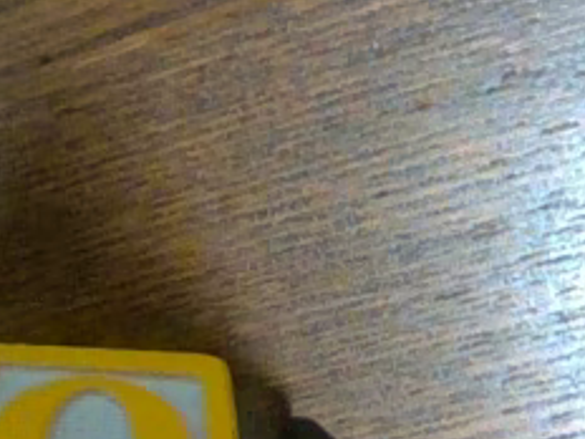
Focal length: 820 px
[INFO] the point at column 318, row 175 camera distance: 9cm
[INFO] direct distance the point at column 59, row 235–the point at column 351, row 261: 3cm
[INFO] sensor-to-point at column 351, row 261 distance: 9cm
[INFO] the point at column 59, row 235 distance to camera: 9cm
